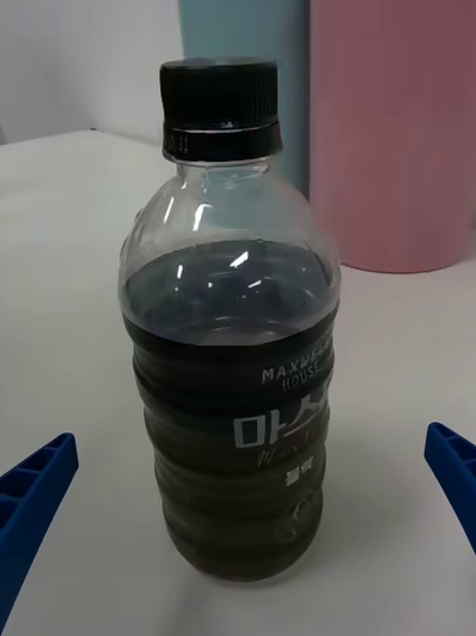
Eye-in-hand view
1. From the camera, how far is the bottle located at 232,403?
About 13.3 cm from the camera.
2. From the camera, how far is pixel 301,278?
About 12.8 cm from the camera.
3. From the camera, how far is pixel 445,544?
About 19.5 cm from the camera.
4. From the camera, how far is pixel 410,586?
About 18.2 cm from the camera.
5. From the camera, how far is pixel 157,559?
About 19.7 cm from the camera.
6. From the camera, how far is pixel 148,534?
About 20.7 cm from the camera.
